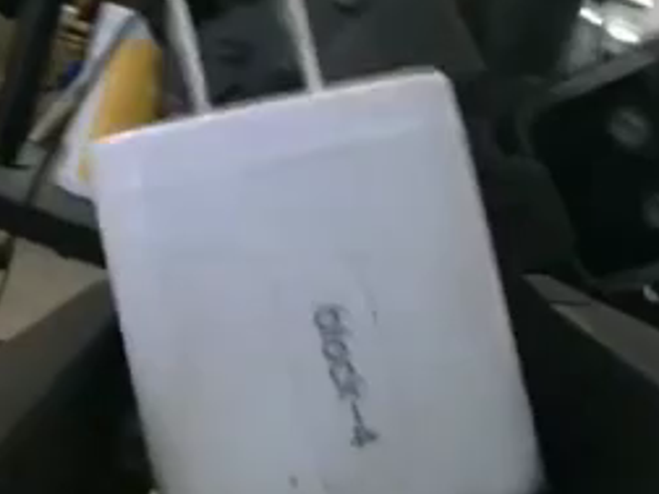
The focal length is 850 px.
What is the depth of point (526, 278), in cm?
10.5
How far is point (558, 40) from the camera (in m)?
0.238
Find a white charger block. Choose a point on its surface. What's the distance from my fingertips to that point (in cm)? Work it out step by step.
Where the fingertips would meet: at (331, 310), depth ≈ 11.0 cm
White charger block: at (302, 262), depth ≈ 8.8 cm
Ahead = object depth - fingertip depth = 8.8 - 11.0 = -2.2 cm
Right of the fingertips ≈ -0.5 cm
Down from the fingertips ≈ -0.9 cm
Straight-line distance = sqrt(ahead^2 + right^2 + down^2) = sqrt((-2.2)^2 + (-0.5)^2 + (-0.9)^2) = 2.4 cm
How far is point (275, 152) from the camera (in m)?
0.088
